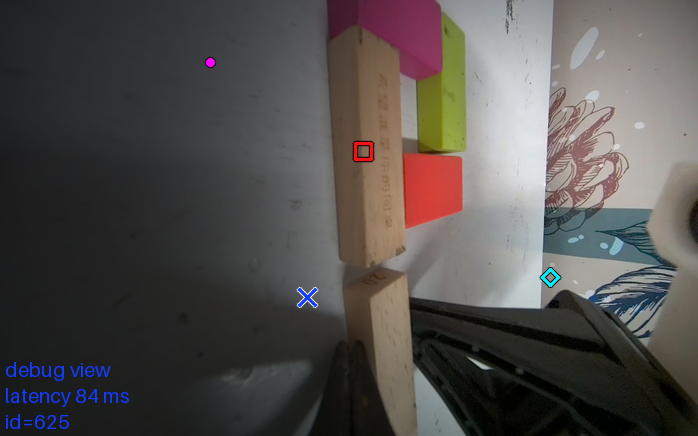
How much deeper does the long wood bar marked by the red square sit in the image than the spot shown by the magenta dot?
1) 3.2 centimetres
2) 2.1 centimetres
2) 2.1 centimetres
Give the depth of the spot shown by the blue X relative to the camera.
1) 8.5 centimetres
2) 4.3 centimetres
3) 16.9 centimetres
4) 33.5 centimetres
1) 8.5 centimetres
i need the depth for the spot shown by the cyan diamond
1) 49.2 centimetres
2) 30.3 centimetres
1) 49.2 centimetres
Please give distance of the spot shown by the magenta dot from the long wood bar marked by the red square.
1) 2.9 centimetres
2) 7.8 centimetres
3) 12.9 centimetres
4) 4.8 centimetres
4) 4.8 centimetres
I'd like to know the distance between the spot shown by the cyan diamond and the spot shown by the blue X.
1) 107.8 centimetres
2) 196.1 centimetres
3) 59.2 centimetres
3) 59.2 centimetres
